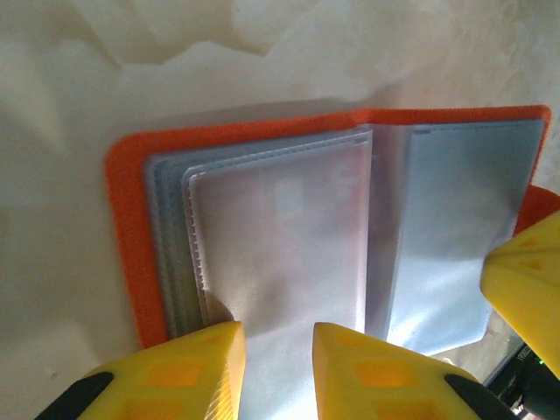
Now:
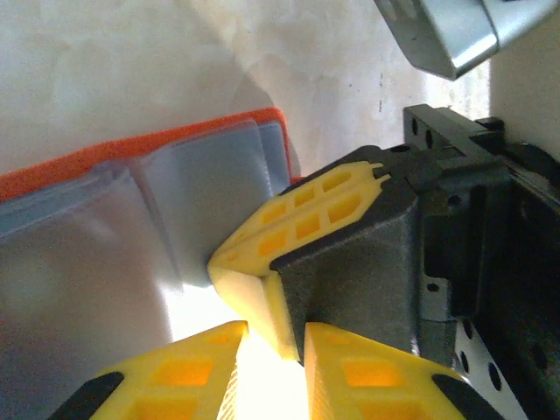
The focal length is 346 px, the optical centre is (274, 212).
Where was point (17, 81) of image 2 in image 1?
[441, 42]
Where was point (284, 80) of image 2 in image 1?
[521, 91]
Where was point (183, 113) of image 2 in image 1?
[479, 91]
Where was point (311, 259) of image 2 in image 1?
out of view
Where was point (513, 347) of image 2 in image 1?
out of view
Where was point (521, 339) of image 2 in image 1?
out of view
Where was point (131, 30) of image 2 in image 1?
[483, 29]
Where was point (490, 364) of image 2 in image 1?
moved
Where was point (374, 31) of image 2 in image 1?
out of view
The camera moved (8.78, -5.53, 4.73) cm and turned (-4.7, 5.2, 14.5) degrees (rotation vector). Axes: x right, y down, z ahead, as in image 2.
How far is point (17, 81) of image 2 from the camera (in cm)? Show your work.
In image 1: (441, 42)
Lens distortion: small
Corrected for the turn = (441, 42) rotated by (4.7, -5.2, -14.5) degrees = (360, -22)
Disparity in x = 360 − 17 = 343 px
Pixels from centre = 360 − 274 = 86 px
Depth = (focal length × move right − pixels from centre × move ahead) ÷ disparity = (346 × 8.78 − 86 × 4.73) ÷ 343 = (3037.88 − 406.78) ÷ 343 = 2631.1 ÷ 343 = 7.7 cm
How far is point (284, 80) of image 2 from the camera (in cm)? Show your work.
In image 1: (521, 91)
Lens distortion: small
Corrected for the turn = (521, 91) rotated by (4.7, -5.2, -14.5) degrees = (445, 12)
Disparity in x = 445 − 284 = 161 px
Pixels from centre = 445 − 274 = 171 px
Depth = (focal length × move right − pixels from centre × move ahead) ÷ disparity = (346 × 8.78 − 171 × 4.73) ÷ 161 = (3037.88 − 808.83) ÷ 161 = 2229.05 ÷ 161 = 13.8 cm
